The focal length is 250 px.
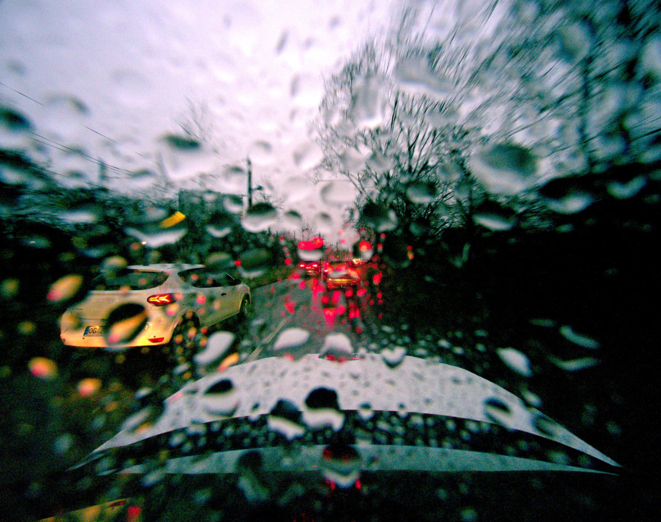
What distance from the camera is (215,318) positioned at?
5132mm

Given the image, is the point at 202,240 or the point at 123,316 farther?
the point at 202,240

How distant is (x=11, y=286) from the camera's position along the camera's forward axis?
17353 mm

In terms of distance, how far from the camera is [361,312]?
11064 millimetres

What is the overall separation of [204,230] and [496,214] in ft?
53.9

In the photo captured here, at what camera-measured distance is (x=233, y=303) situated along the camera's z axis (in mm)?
5859

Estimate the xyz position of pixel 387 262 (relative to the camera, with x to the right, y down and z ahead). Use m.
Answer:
(4.91, 0.23, 23.08)

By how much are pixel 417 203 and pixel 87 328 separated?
21971 mm

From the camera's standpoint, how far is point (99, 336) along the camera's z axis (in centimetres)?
306

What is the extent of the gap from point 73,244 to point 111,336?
38845 millimetres

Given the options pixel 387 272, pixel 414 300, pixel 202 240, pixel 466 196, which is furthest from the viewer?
pixel 387 272

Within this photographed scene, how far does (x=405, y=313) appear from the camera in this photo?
274 inches

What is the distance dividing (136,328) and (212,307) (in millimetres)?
1795

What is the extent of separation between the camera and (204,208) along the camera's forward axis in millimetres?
11124

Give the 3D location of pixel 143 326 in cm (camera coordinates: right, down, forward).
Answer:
(-255, 88, 328)

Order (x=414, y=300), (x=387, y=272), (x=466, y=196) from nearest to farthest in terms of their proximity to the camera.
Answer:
(x=414, y=300), (x=466, y=196), (x=387, y=272)

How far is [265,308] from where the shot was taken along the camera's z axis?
7879mm

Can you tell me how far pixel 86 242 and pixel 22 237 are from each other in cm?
523

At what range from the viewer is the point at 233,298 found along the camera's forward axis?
5867 millimetres

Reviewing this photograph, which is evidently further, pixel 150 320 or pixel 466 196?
pixel 466 196

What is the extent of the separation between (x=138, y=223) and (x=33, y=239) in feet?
29.9

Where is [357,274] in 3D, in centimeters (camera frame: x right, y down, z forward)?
(101, 67, 1136)
